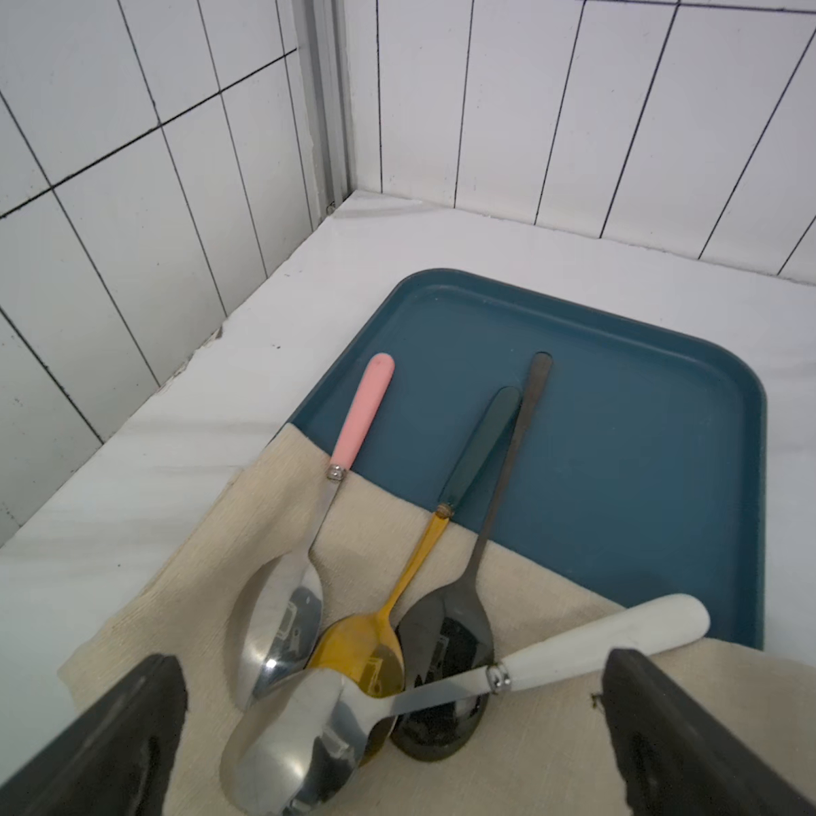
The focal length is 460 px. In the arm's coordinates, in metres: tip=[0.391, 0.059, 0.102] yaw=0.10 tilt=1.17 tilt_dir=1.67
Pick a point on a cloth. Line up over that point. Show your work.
Cloth: at (551, 767)
Spot straight below the gripper: (376, 729)
Offset right in the picture ≈ 0.061 m
Offset up in the picture ≈ -0.009 m
Picture right, in the arm's axes = (cos(yaw), sin(yaw)) = (cos(0.10), sin(0.10)) = (0.995, 0.100)
Picture up, in the arm's axes = (-sin(yaw), cos(yaw)) = (-0.100, 0.995)
Move = offset right × picture right + offset up × picture up = 0.061 × (0.995, 0.100) + (-0.009) × (-0.100, 0.995) = (0.062, -0.003) m
Target = tip + move = (0.391, 0.059) + (0.062, -0.003) = (0.453, 0.056) m
Length of the move = √(0.062² + (-0.003)²) = 0.062 m
Lined up before the move (within 0.02 m)? 0.062 ≥ 0.02, so no
